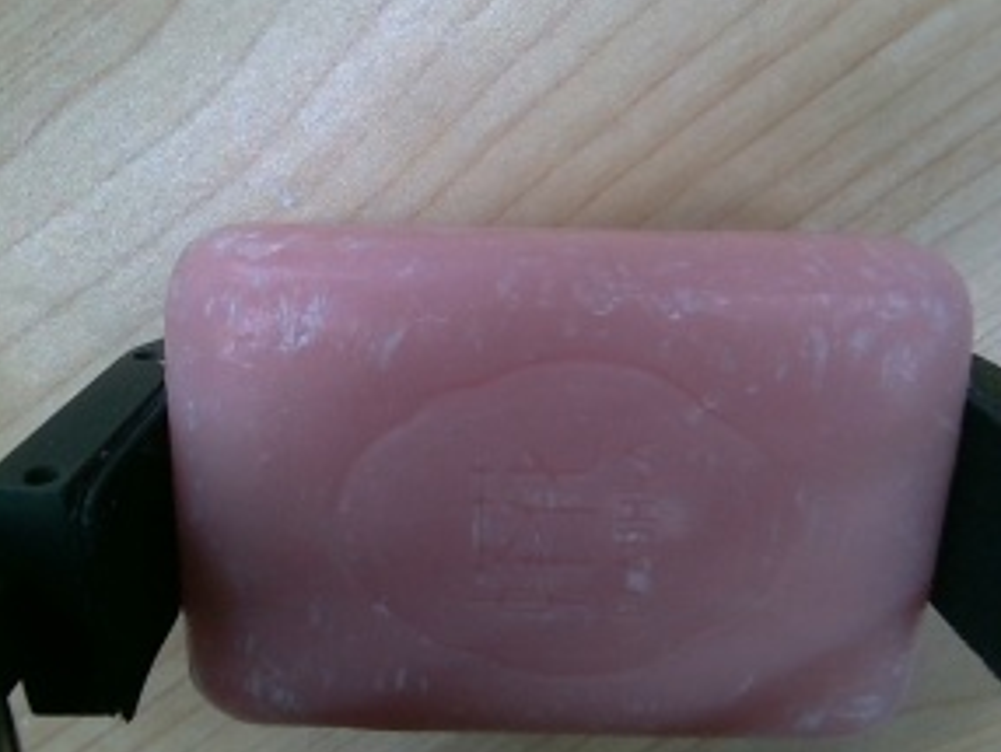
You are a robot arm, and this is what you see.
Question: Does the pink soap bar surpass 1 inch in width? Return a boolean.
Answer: true

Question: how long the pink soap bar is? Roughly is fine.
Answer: 3 inches

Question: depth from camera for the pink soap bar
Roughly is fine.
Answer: 3 inches

